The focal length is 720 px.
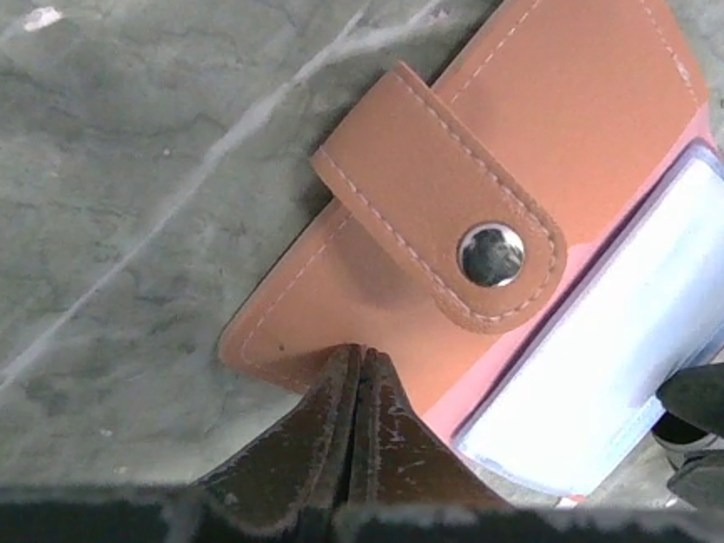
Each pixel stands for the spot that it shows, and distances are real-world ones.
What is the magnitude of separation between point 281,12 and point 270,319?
0.054 metres

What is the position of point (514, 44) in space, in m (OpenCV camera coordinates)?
(0.027, -0.040, 0.126)

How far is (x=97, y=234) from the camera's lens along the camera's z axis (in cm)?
11.4

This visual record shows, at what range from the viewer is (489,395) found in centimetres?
17.8

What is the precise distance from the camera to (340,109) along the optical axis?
0.124 meters

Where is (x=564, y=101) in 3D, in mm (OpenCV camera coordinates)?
(39, -33, 136)

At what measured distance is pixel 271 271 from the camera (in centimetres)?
13.4

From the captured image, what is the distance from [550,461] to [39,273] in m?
0.145

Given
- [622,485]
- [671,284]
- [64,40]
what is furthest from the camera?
[622,485]

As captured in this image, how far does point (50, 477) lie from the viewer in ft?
0.433

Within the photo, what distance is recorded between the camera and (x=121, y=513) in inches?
1.34

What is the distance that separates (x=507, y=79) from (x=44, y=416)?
0.100 meters

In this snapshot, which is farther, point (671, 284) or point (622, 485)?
point (622, 485)

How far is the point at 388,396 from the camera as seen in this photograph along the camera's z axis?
11.2 centimetres

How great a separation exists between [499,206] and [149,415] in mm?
75

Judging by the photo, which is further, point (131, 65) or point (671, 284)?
point (671, 284)

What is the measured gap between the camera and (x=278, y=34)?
11.2 cm

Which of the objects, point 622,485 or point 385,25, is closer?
point 385,25

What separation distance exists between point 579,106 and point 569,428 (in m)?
0.096

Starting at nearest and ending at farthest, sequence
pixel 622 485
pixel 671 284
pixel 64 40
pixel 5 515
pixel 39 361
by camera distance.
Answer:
pixel 5 515 → pixel 64 40 → pixel 39 361 → pixel 671 284 → pixel 622 485

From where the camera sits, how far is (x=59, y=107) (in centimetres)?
10.2

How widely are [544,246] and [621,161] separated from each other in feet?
0.143

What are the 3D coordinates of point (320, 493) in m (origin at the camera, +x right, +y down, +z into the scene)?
(-0.004, 0.024, 0.077)
